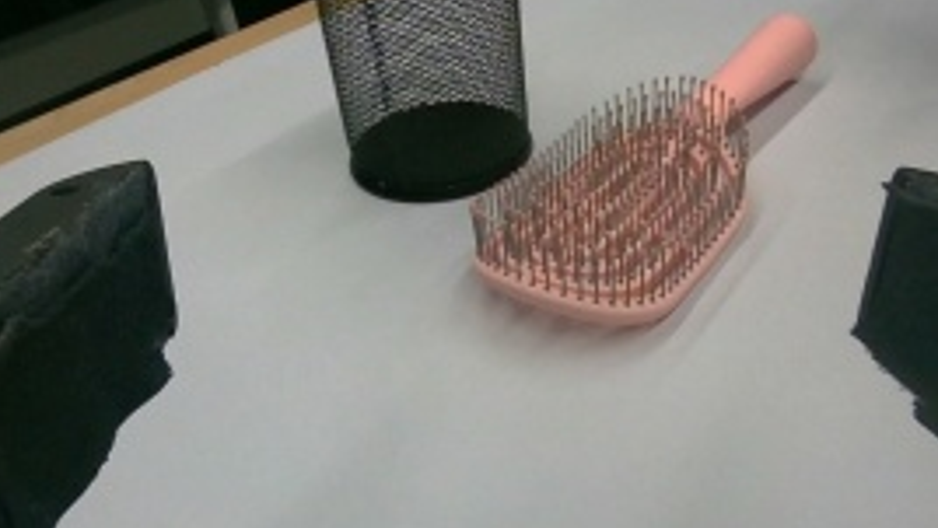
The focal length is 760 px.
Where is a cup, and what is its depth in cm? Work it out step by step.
Pixel: (421, 47)
Opposite edges: (332, 59), (521, 49)
Apparent span = √((521 - 332)² + (59 - 49)²) = 189 px
Actual span ≈ 7.5 cm
Distance = focal length × actual span / apparent span = 760 × 7.5 / 189 = 30.2 cm
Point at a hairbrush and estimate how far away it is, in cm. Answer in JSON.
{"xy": [621, 190], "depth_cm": 27.3}
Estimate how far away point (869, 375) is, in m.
0.21
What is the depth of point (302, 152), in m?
0.37
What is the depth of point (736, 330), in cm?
23.5
